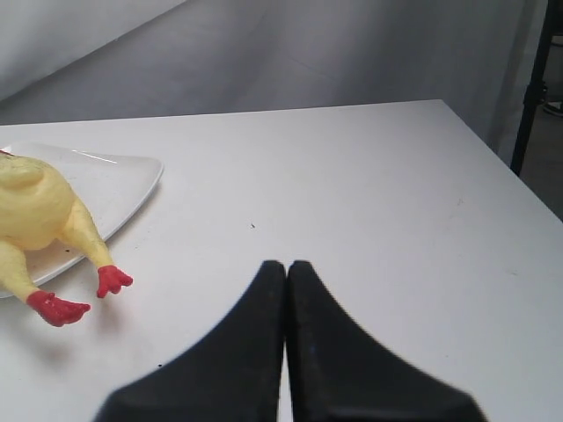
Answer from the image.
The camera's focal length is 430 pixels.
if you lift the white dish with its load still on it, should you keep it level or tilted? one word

level

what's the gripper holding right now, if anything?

nothing, it's empty

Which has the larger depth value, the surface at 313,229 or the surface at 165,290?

the surface at 313,229

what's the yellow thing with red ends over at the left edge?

a rubber chicken toy

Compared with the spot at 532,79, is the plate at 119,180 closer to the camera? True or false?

true

